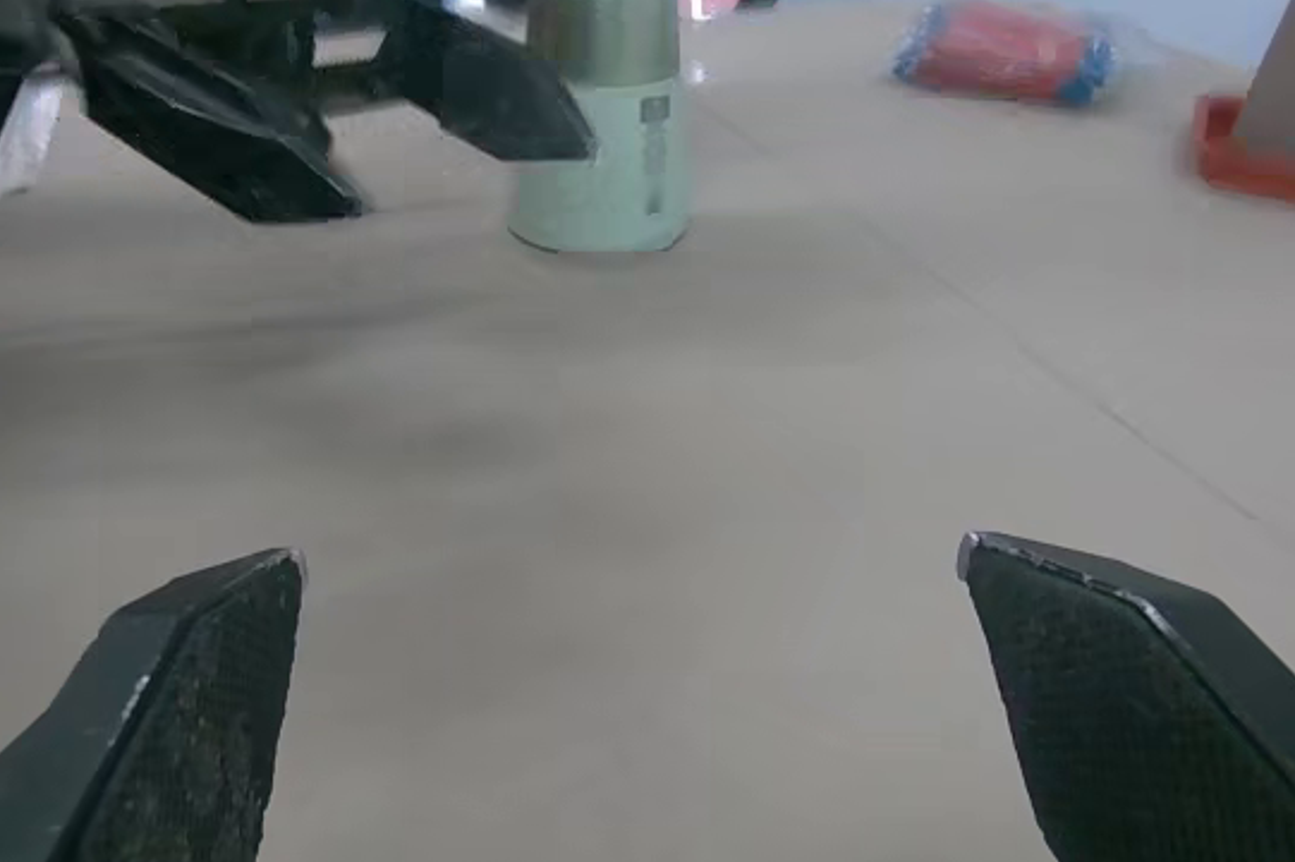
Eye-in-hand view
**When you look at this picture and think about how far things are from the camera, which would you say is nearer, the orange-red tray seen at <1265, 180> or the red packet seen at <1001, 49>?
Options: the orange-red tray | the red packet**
the orange-red tray

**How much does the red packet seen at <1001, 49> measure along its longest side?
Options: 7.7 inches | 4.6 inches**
4.6 inches

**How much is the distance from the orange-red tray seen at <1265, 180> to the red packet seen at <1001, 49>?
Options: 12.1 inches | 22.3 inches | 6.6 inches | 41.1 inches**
6.6 inches

